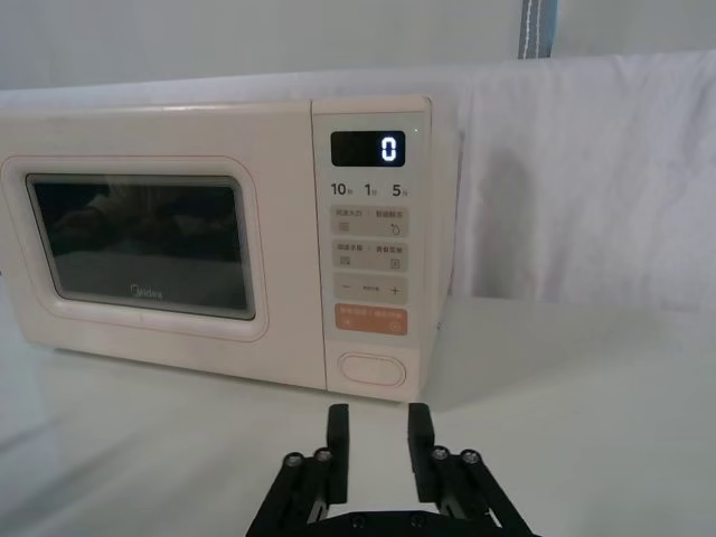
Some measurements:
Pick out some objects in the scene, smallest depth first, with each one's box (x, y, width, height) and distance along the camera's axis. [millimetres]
1. white microwave oven: [0, 96, 459, 305], 341 mm
2. white cloth curtain: [0, 51, 716, 260], 588 mm
3. blue strap: [518, 0, 40, 59], 611 mm

